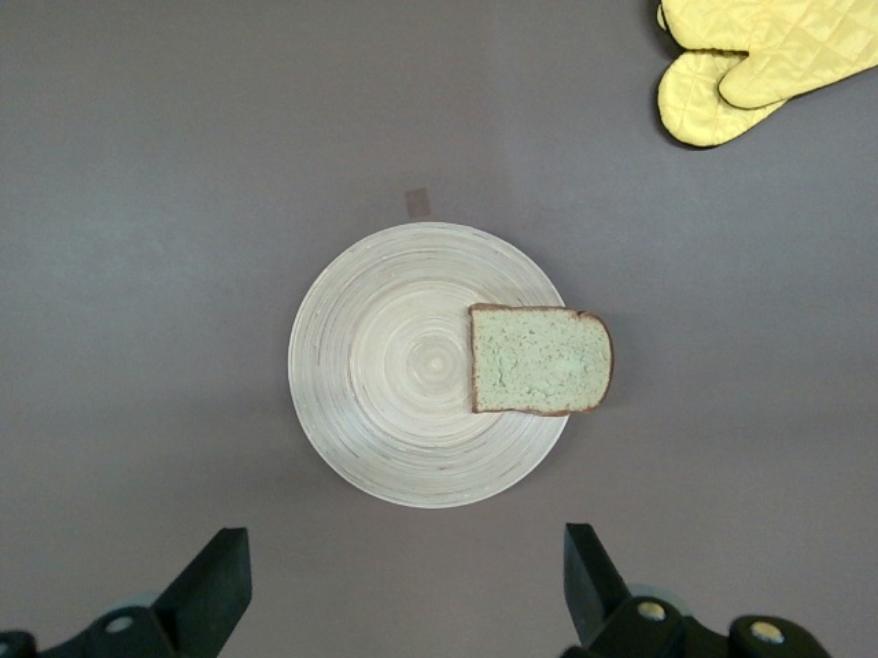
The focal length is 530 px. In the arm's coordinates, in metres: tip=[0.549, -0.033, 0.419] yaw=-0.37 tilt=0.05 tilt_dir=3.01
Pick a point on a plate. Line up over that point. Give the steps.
Plate: at (379, 342)
Where the gripper would land: (454, 353)
Offset right in the picture: about -0.081 m
Offset up in the picture: about 0.013 m
Picture right, in the arm's axes = (cos(yaw), sin(yaw)) = (cos(-0.37), sin(-0.37)) = (0.932, -0.362)
Picture up, in the arm's axes = (-sin(yaw), cos(yaw)) = (0.362, 0.932)
Move = offset right * picture right + offset up * picture up = -0.081 * (0.932, -0.362) + 0.013 * (0.362, 0.932) = (-0.071, 0.041) m
Goal = tip + move = (0.549, -0.033) + (-0.071, 0.041) = (0.478, 0.008) m
Length of the move = sqrt((-0.071)^2 + 0.041^2) = 0.082 m
Lined up before moving (within 0.02 m)? 0.082 >= 0.02, so no
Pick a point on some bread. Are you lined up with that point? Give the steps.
Bread: at (541, 357)
Where the gripper would land: (454, 353)
Offset right in the picture: about 0.089 m
Offset up in the picture: about 0.001 m
Picture right, in the arm's axes = (cos(yaw), sin(yaw)) = (cos(-0.37), sin(-0.37)) = (0.932, -0.362)
Picture up, in the arm's axes = (-sin(yaw), cos(yaw)) = (0.362, 0.932)
Move = offset right * picture right + offset up * picture up = 0.089 * (0.932, -0.362) + 0.001 * (0.362, 0.932) = (0.083, -0.031) m
Goal = tip + move = (0.549, -0.033) + (0.083, -0.031) = (0.632, -0.064) m
Length of the move = sqrt(0.083^2 + (-0.031)^2) = 0.089 m
Lined up (within 0.02 m)? 0.089 >= 0.02, so no
